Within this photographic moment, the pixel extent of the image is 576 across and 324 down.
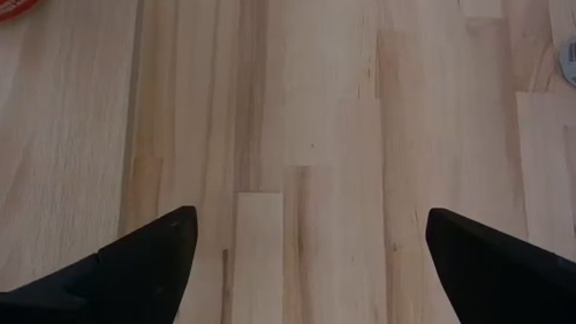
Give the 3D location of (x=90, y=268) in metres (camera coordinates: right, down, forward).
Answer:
(-0.036, 0.019, 0.067)

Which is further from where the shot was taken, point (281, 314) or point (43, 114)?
point (281, 314)

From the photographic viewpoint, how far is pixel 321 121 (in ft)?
1.174

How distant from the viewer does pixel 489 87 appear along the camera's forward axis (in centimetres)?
37.6

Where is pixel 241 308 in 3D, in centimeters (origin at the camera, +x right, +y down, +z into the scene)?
(-4.1, 12.8, 32.5)

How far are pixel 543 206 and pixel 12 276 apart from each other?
0.422 m

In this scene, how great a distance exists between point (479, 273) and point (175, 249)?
2.77 inches

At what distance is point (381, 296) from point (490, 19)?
0.992ft

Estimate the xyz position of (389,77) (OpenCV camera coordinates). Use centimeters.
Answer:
(10.1, -8.3, 37.0)

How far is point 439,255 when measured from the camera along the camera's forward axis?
100 millimetres

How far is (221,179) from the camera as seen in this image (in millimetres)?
343

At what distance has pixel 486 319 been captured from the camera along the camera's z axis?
86 mm

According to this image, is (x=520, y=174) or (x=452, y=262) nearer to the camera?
(x=452, y=262)

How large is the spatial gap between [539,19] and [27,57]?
18.12 inches

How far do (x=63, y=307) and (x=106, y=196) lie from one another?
0.504ft

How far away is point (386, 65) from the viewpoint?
1.220 ft

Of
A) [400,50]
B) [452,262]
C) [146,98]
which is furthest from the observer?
[400,50]

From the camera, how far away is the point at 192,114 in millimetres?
351

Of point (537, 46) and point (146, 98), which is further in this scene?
point (537, 46)

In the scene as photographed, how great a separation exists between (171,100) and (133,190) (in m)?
0.091

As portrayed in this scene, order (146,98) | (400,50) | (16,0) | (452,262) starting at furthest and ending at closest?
(400,50) → (146,98) → (16,0) → (452,262)

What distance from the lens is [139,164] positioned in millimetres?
340

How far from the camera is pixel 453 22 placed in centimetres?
38.4
